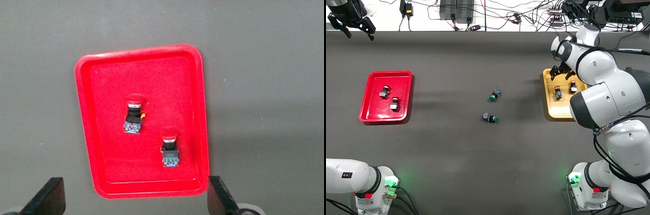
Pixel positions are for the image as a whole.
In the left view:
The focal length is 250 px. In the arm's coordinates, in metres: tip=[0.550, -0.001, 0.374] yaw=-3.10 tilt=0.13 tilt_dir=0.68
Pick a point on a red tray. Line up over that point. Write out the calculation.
Red tray: pixel (90, 135)
Where the gripper would land: (166, 100)
Offset right in the picture ≈ -0.166 m
Offset up in the picture ≈ -0.077 m
Picture right, in the arm's axes = (cos(yaw), sin(yaw)) = (cos(-3.10), sin(-3.10)) = (-0.999, -0.042)
Picture up, in the arm's axes = (-sin(yaw), cos(yaw)) = (0.042, -0.999)
Move = offset right × picture right + offset up × picture up = -0.166 × (-0.999, -0.042) + (-0.077) × (0.042, -0.999) = (0.163, 0.084) m
Goal = tip + move = (0.550, -0.001) + (0.163, 0.084) = (0.713, 0.083) m
Length of the move = √(0.163² + 0.084²) = 0.183 m
Lined up before moving (within 0.02 m)? 0.183 ≥ 0.02, so no
